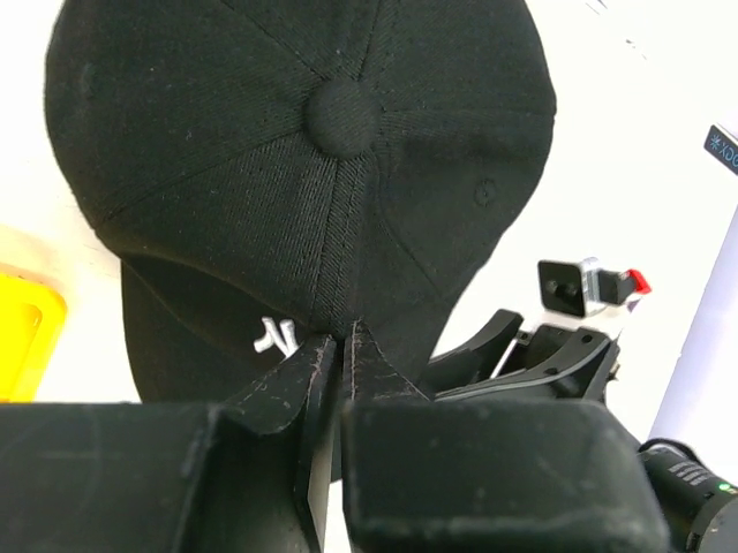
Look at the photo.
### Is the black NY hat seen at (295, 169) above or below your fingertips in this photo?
above

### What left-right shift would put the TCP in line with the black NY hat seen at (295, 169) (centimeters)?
left: 1.4 centimeters

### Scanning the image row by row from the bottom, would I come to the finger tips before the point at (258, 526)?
no

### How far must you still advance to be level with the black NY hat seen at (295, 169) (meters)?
0.026 meters

